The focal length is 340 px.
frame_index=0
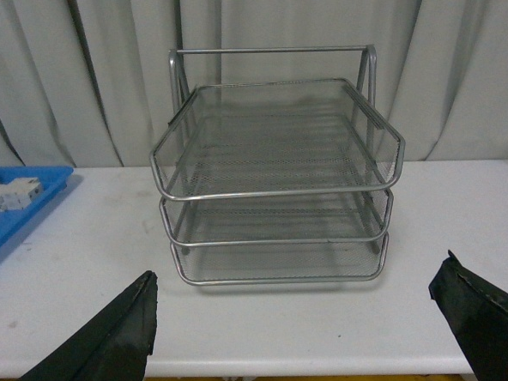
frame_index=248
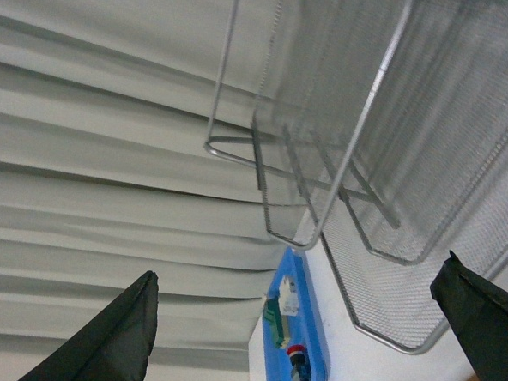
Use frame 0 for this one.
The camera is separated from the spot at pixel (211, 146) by 67 cm.
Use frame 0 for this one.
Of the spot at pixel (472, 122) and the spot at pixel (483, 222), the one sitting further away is the spot at pixel (472, 122).
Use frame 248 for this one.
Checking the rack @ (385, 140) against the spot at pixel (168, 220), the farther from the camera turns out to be the spot at pixel (168, 220).
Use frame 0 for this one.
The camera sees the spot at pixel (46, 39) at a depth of 60 cm.
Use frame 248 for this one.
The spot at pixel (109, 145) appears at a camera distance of 62 cm.
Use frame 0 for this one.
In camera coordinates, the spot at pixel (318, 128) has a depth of 68 cm.
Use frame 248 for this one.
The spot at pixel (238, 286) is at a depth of 92 cm.
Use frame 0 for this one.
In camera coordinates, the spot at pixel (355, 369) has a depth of 35 cm.
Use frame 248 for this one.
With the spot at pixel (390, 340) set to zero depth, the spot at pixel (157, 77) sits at 29 cm.
